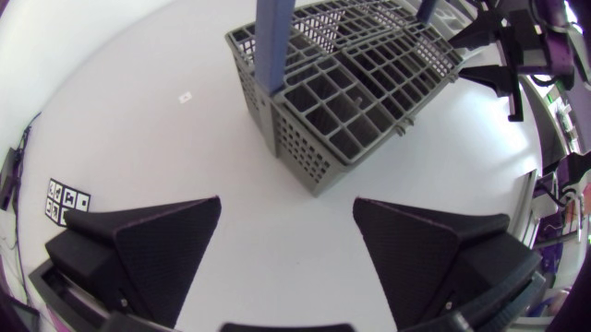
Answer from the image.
| sensor-to-point column 149, row 27 distance (metres) | 0.35 |
| point column 183, row 80 compared to the basket at column 342, row 92, nearer | basket at column 342, row 92 |
| farther-by point column 430, row 132 vs point column 396, row 121 (metres) | 0.13 |
| distance camera to point column 145, row 129 (metres) | 0.25 |
| spatial distance the basket at column 342, row 92 to point column 145, row 129 (metres) | 0.27 |
| point column 333, row 304-point column 407, row 153 closer to camera | point column 333, row 304 |
